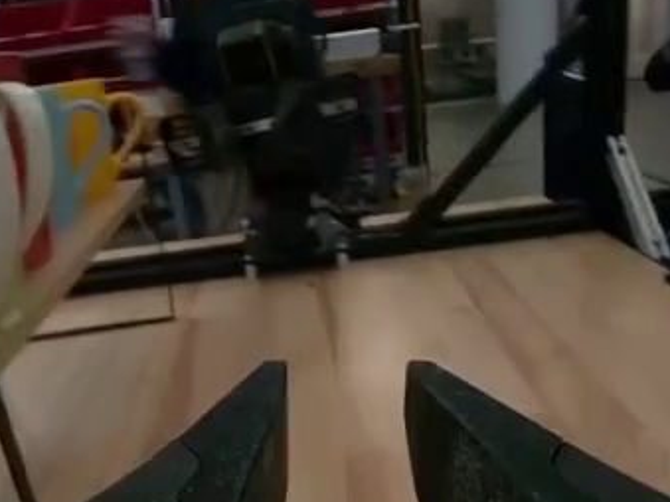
> Is the surface at x=226, y=32 further away from the camera than the surface at x=425, y=153? True or false?
False.
> how far away is the surface at x=615, y=293 from the camera in this shot
[centimeters] No need to be exact.
60 centimeters.
> I need the actual distance from the surface at x=487, y=253 to the surface at x=129, y=113, not the on-screen one. [centimeters] No need to be exact.
41 centimeters.
> I need to know if the surface at x=451, y=202 is closer than 39 centimeters to the camera. True or false?
False.
> Of the two, the surface at x=370, y=246 and the surface at x=129, y=113, which one is farther back?
The surface at x=370, y=246.
